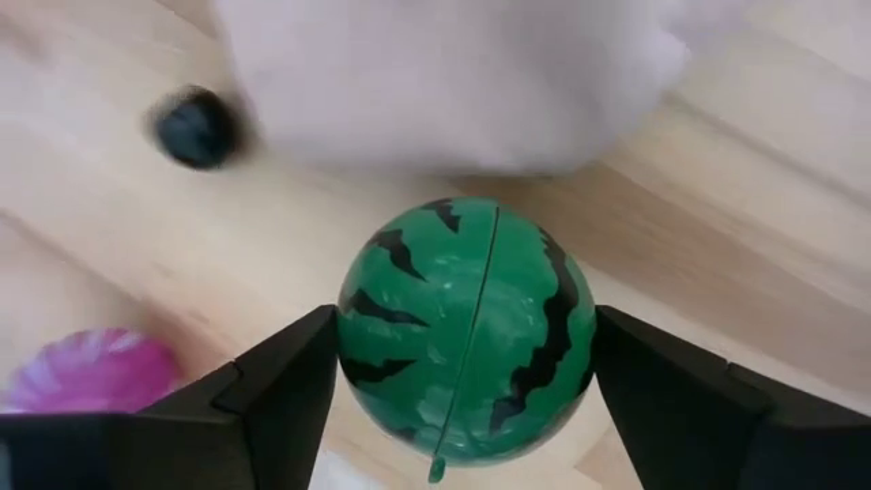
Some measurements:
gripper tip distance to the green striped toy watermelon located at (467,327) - 0.024 m
